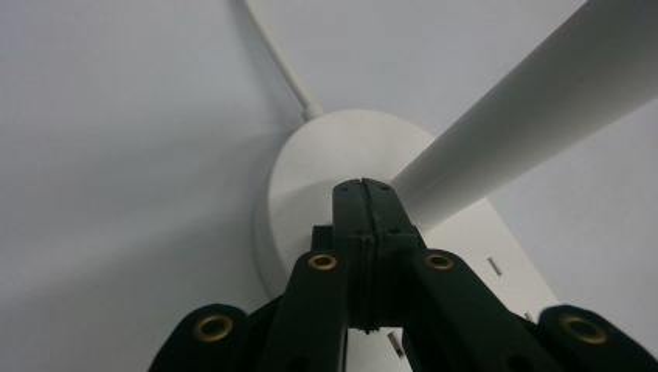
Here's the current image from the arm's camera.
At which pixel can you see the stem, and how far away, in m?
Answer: (536, 99), 0.07 m
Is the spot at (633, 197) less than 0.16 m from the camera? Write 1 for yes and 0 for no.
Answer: 0
